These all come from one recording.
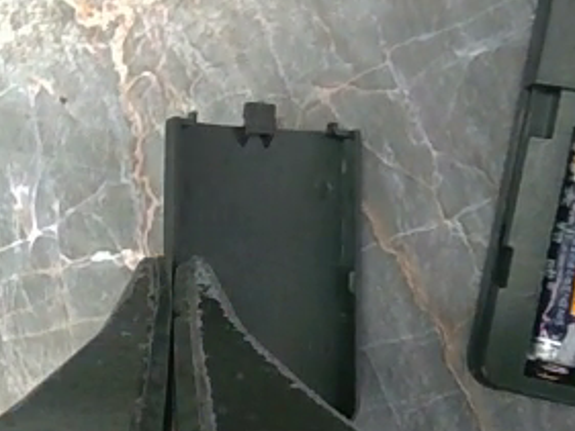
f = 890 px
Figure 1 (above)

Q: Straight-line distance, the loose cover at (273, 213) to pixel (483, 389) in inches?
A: About 2.1in.
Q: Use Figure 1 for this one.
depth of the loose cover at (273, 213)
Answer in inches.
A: About 6.6in.
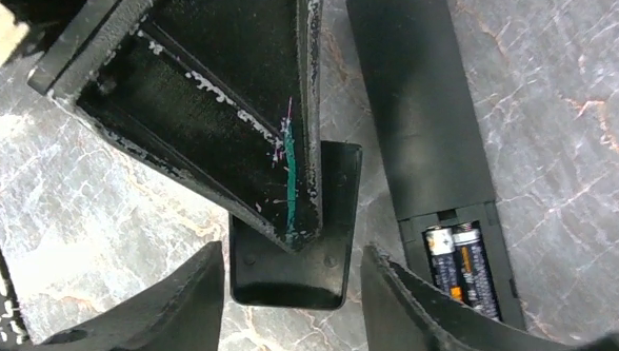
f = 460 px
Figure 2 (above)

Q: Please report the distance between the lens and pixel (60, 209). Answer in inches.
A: About 8.6in.
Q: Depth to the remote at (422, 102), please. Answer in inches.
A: About 6.9in.
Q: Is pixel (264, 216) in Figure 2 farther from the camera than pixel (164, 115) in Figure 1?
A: Nope.
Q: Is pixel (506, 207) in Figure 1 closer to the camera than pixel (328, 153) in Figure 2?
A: Nope.
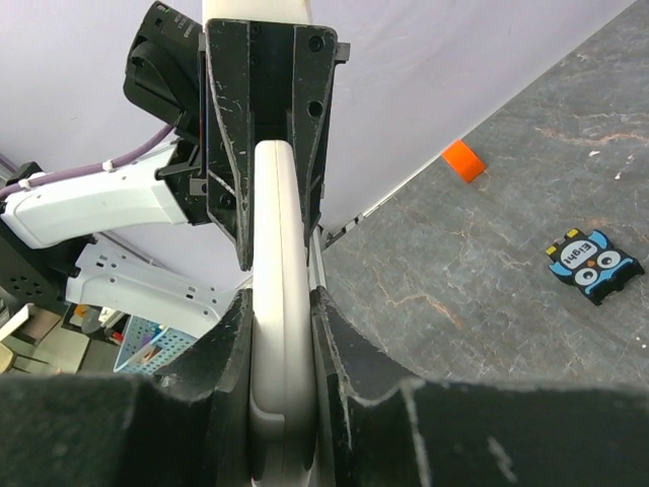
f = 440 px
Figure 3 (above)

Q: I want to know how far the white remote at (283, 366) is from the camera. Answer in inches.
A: About 4.1in.
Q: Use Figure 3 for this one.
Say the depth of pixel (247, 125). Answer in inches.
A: About 8.1in.
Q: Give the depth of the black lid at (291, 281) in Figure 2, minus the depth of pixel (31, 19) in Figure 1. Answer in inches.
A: -1.1in.
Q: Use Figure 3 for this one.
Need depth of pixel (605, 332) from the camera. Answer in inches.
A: About 15.3in.
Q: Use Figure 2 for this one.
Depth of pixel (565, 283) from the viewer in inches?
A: About 6.8in.
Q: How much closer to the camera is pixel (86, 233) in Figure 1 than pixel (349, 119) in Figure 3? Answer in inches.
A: 21.8in.
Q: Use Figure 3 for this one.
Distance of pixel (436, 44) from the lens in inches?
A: About 26.4in.
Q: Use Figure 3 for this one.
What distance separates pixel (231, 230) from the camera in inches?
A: About 8.7in.
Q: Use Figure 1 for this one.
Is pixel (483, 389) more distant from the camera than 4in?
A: Yep.
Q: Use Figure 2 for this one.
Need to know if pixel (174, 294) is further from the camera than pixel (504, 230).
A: Nope.
